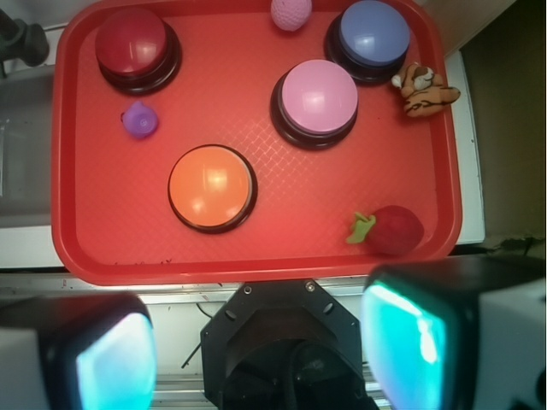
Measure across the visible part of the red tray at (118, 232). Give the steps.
True size ≈ 40.7 cm
Opposite edges: (53, 142), (454, 142)
Apparent size = 454 − 53 = 401 px
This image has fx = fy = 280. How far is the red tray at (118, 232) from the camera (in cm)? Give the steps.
Depth = focal length × true size / apparent size = 280 × 40.7 / 401 = 28.4 cm
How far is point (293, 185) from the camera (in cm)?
28.4
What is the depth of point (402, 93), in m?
0.276
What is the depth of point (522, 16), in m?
0.215
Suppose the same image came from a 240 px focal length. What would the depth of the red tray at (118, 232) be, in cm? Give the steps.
Depth = focal length × true size / apparent size = 240 × 40.7 / 401 = 24.4 cm
